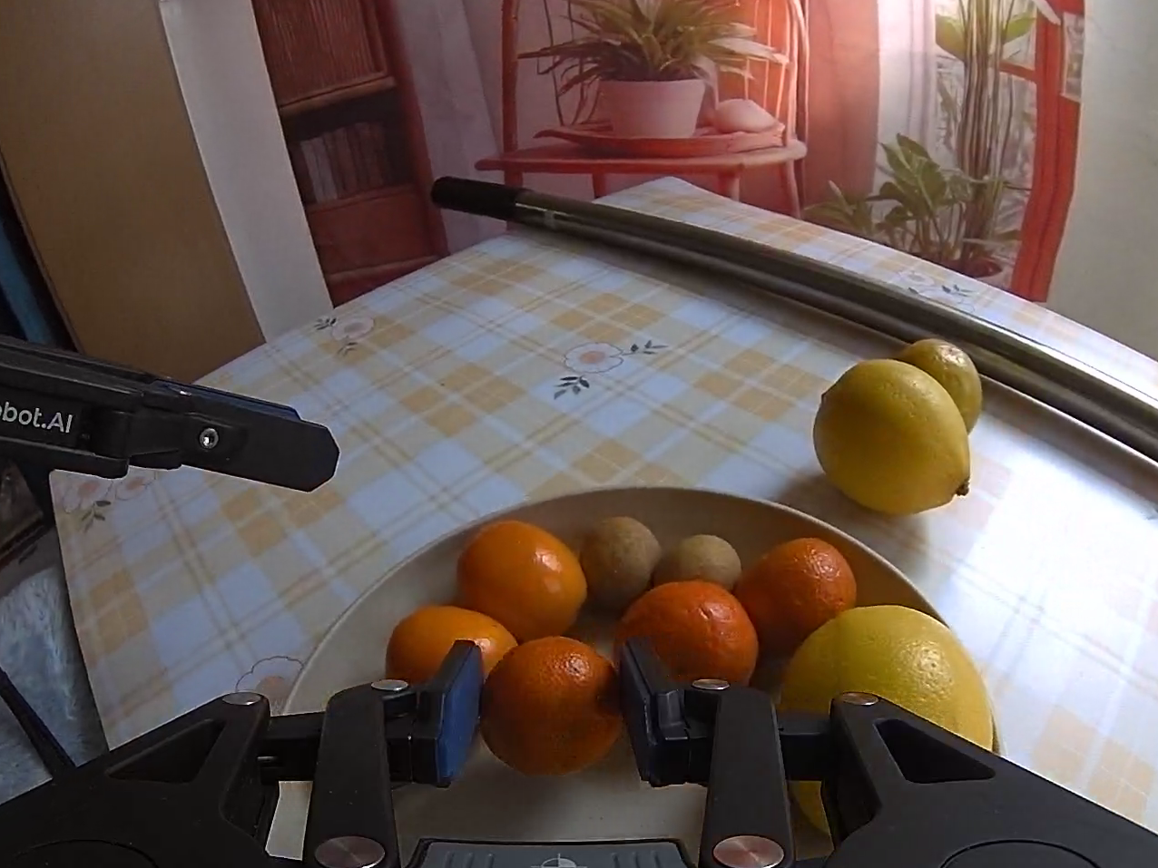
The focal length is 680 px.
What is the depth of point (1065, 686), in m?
0.17
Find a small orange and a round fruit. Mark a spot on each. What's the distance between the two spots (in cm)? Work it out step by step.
Small orange: pixel (700, 629), depth ~ 17.0 cm
Round fruit: pixel (891, 441), depth ~ 21.5 cm
Gap across the image ~ 9.7 cm
Depth gap = 21.5 - 17.0 = 4.5 cm
Total distance = sqrt(gap across the image**2 + depth gap**2) = sqrt(9.7**2 + 4.5**2) = 10.7 cm
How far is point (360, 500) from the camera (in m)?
0.29
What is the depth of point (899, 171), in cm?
82.3
